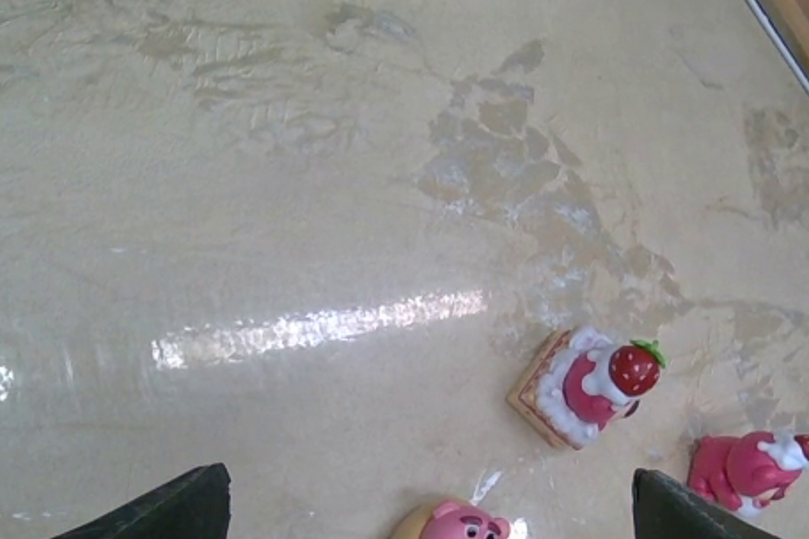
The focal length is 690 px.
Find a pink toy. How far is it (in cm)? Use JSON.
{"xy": [747, 472], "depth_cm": 34.0}
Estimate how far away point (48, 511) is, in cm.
24.8
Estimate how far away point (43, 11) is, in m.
0.267
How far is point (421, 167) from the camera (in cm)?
33.0
